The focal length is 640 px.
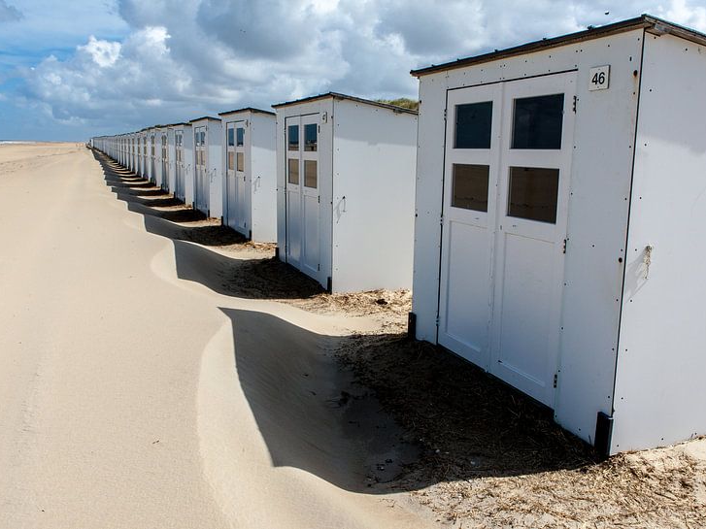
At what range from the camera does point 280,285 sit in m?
10.8

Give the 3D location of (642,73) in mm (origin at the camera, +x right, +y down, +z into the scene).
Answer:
(1841, -1217, 4139)

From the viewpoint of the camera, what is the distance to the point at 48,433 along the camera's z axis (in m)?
4.01

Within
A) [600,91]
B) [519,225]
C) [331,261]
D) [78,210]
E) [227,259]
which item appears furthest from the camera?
[78,210]

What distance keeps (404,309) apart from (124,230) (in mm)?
6419

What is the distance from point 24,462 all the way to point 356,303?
6373 mm

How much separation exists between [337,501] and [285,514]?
0.41 metres

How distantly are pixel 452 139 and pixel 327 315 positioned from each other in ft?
12.1

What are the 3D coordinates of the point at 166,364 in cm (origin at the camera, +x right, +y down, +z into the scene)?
(-151, 81, 519)

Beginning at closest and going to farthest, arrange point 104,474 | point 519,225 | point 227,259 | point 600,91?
point 104,474
point 600,91
point 519,225
point 227,259

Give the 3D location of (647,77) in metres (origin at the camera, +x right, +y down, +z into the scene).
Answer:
(1.88, -1.19, 4.15)

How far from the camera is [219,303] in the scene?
790 centimetres

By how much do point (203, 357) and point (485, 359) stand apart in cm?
252

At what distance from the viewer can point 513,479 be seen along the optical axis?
171 inches

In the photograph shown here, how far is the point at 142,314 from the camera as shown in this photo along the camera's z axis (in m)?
6.64

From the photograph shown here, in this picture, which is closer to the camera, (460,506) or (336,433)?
(460,506)

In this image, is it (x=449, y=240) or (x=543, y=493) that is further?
(x=449, y=240)

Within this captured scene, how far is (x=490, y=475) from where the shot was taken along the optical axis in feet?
14.5

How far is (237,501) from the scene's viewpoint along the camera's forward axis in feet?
11.3

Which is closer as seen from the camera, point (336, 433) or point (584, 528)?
point (584, 528)

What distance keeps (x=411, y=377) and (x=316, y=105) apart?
17.6 ft

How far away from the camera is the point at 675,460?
463cm

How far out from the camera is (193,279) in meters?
9.98
